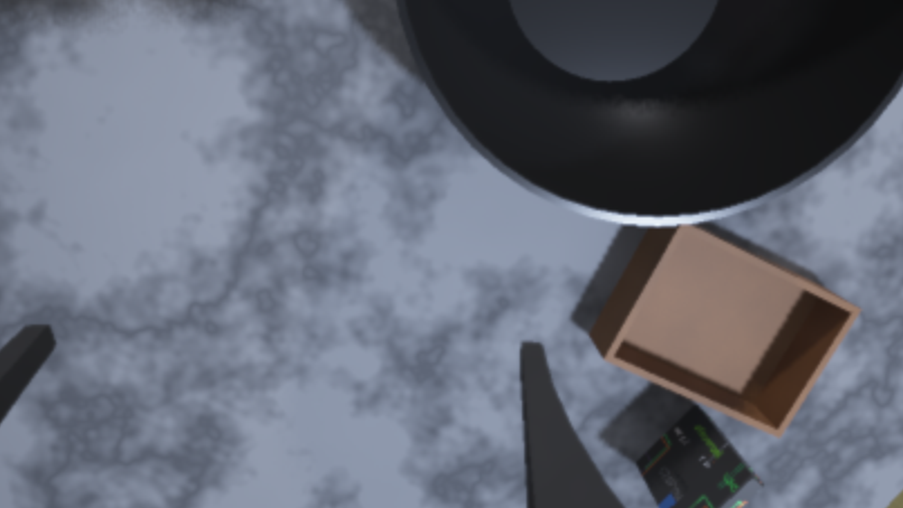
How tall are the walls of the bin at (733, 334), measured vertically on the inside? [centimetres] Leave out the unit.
2.2
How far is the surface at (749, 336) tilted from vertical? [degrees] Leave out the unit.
90
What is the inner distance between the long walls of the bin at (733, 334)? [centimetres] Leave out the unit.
5.8
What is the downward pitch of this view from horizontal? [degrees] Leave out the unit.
72
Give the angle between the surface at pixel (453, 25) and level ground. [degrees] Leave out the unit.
54
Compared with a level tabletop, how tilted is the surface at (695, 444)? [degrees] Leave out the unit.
90
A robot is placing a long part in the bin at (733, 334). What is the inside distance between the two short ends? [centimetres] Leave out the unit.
8.1
